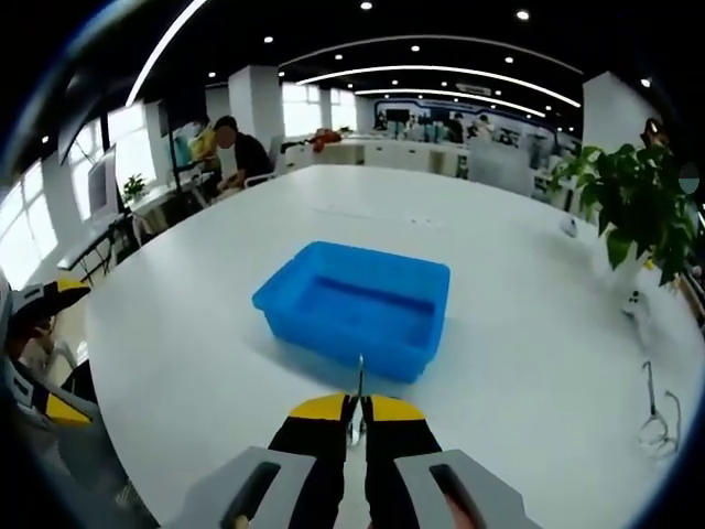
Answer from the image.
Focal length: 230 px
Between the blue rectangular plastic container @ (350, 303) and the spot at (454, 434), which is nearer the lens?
the spot at (454, 434)
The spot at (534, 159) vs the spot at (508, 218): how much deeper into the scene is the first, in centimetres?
about 148.7 centimeters
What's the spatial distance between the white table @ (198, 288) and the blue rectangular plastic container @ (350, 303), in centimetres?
about 24.2 centimeters
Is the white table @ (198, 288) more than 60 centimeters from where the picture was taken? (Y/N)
N
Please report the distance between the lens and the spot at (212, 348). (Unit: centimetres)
about 21.6 centimeters
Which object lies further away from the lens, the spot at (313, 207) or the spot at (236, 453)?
the spot at (313, 207)
